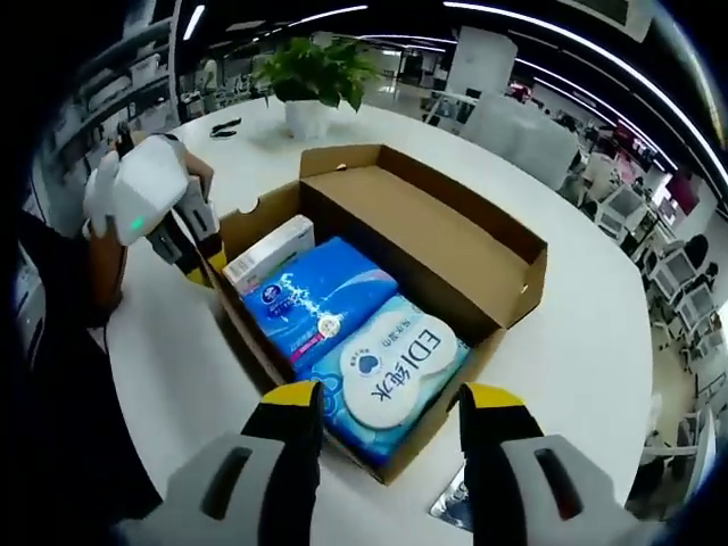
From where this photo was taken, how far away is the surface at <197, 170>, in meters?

Approximately 0.159m

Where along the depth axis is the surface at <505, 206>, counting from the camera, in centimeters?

Approximately 49.9cm

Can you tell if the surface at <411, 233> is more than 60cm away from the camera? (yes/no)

No

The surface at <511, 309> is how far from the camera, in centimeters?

Approximately 20.1cm

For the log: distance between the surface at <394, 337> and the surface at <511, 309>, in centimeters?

Approximately 11.3cm

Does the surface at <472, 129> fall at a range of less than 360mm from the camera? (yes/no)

No

